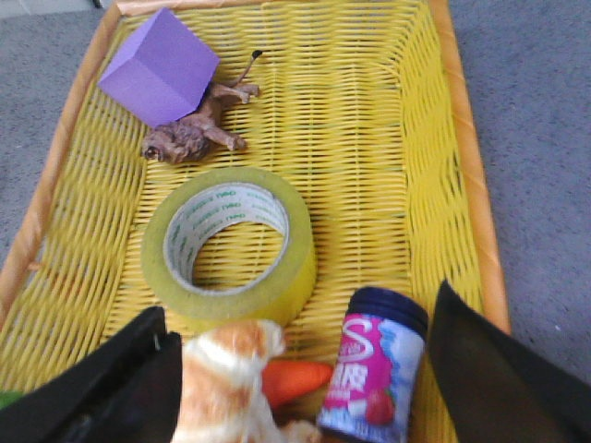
**Depth to the pink-and-blue jar, please. No need to be exact. Say it as you would aloud.**
twenty-four centimetres

**Point to the tape.**
x=231, y=245

**Range to the purple block? No need to be exact. Say it as you would aloud.**
thirty-four centimetres

**Give the pixel coordinates of the yellow basket.**
x=388, y=120

